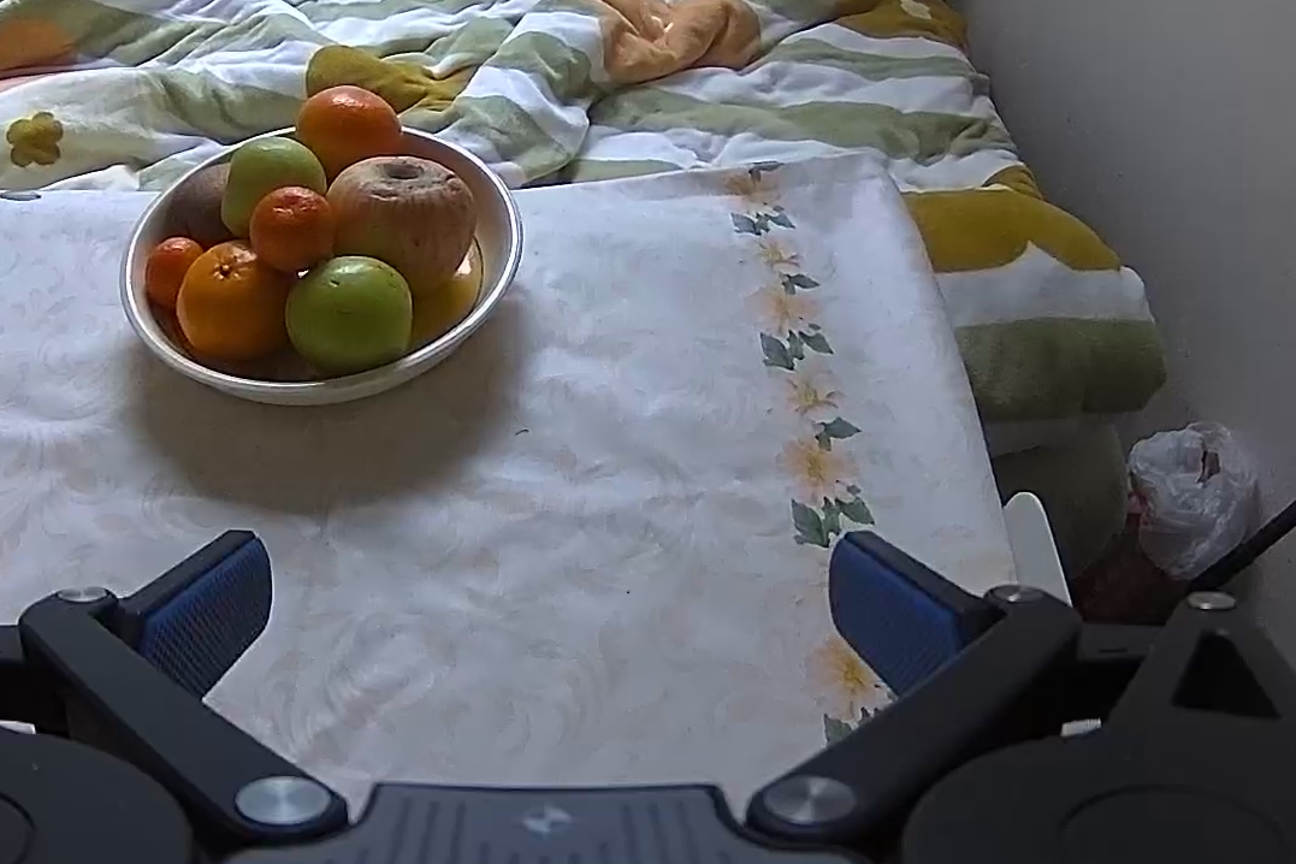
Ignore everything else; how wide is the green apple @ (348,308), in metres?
0.054 metres.
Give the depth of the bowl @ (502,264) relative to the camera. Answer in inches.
16.6 inches.
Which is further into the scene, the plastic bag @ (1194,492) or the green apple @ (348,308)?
The plastic bag.
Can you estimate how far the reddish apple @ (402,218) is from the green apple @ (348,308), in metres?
0.053 metres.
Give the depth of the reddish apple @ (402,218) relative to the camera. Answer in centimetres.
39.2 centimetres.
